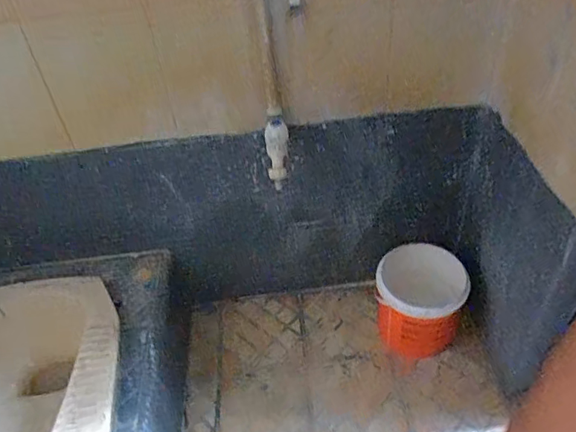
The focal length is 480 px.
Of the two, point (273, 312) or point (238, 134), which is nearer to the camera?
point (238, 134)

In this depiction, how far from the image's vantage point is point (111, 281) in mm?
1097

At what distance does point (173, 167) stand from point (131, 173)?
0.281 feet

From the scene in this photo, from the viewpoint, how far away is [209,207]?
3.684ft

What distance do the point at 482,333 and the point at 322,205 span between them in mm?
474

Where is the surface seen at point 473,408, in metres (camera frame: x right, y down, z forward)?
(0.399, 0.416, 1.032)

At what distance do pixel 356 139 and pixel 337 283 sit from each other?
17.57 inches

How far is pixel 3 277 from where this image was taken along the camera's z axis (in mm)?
1124

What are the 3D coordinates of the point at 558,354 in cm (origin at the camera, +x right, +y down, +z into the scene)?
(23.4, 12.0, 41.4)

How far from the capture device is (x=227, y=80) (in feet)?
2.68

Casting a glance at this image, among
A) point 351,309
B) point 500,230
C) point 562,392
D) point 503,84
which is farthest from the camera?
point 351,309

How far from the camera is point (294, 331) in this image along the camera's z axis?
4.076 feet

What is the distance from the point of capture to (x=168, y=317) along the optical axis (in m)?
1.15

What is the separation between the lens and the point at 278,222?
3.859ft

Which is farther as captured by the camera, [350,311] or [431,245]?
[350,311]

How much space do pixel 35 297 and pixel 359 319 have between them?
763 millimetres

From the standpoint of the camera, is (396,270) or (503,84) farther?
(396,270)

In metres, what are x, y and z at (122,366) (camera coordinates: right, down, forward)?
(-0.317, 0.290, 0.921)

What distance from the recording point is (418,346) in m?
1.12

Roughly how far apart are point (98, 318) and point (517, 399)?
2.926 ft

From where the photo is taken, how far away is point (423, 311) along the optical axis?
1.00 metres

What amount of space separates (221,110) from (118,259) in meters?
0.48

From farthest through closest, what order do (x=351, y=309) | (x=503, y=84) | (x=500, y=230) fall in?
(x=351, y=309) → (x=500, y=230) → (x=503, y=84)
